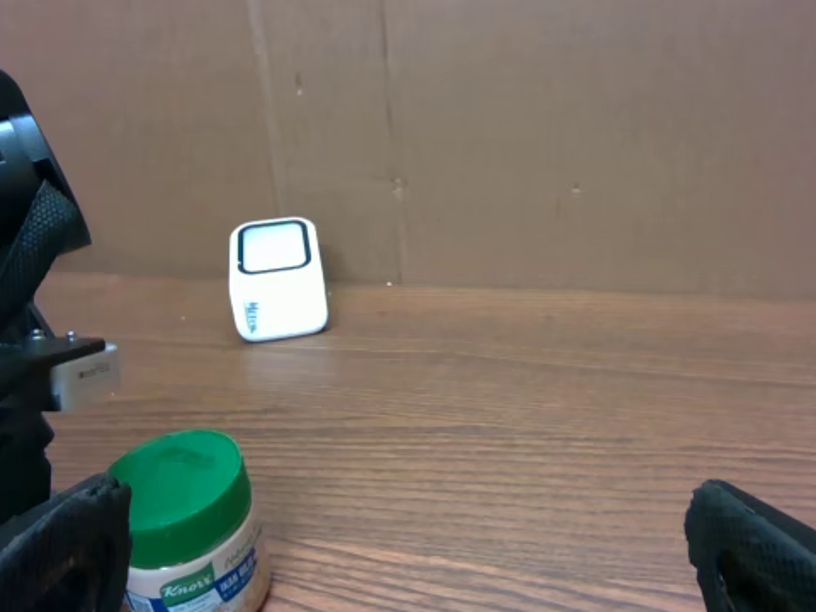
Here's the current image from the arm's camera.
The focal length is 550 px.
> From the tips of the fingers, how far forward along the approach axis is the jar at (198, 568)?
That'd be 99 mm.
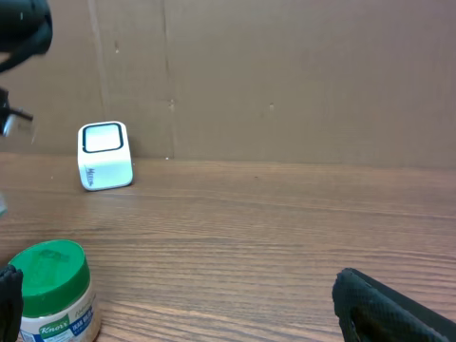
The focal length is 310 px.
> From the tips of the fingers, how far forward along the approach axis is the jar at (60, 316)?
That'd be 99 mm.
